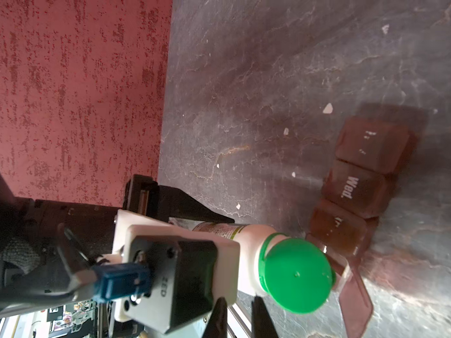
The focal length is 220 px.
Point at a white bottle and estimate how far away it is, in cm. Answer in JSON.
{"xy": [285, 269], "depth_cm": 12.8}
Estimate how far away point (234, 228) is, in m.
0.177
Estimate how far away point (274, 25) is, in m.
0.243
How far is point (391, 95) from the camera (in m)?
0.149
